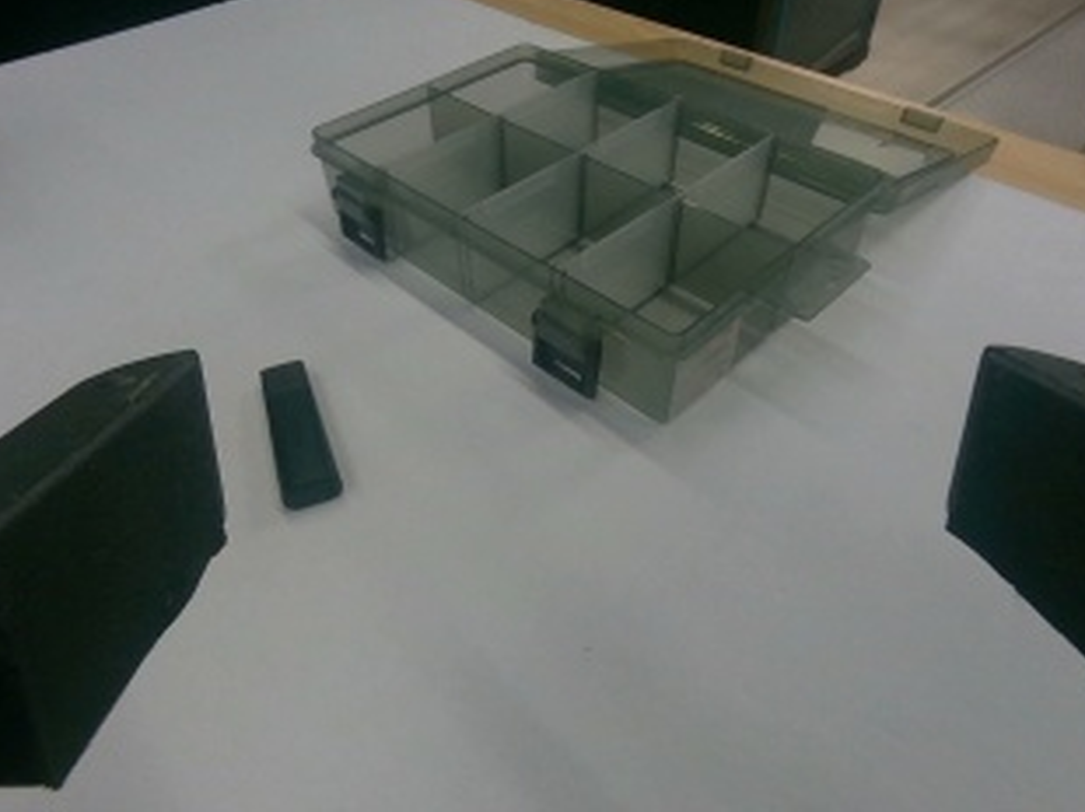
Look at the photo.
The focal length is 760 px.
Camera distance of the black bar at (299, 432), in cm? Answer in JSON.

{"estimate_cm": 24.4}

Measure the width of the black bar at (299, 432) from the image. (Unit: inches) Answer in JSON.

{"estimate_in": 0.7}

